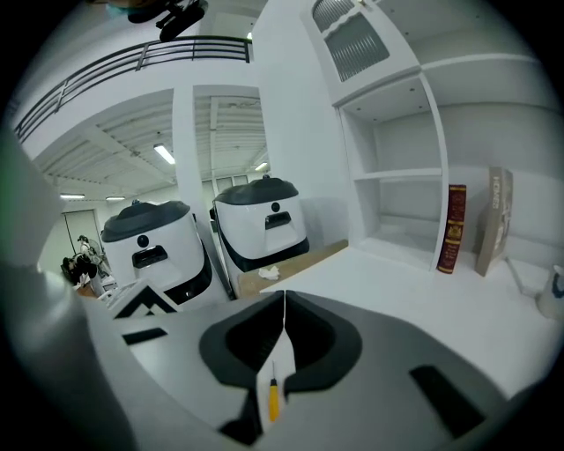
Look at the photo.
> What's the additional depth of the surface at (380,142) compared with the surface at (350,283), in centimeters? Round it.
15
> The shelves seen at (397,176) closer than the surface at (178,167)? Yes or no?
Yes
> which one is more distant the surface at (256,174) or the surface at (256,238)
surface at (256,174)
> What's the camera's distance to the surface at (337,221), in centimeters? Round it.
84
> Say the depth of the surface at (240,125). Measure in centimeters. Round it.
240
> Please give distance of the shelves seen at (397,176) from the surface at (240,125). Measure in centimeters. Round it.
317
